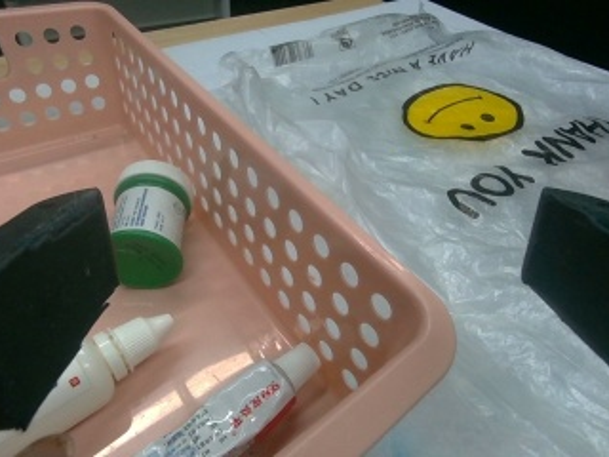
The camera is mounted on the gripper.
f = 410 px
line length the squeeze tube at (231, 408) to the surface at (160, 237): 3.2 inches
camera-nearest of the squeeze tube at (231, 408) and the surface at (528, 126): The squeeze tube at (231, 408)
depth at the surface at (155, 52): 8.4 inches
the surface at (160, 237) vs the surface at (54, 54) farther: The surface at (54, 54)
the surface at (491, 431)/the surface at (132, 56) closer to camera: The surface at (491, 431)
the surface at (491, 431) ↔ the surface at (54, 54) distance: 12.3 inches
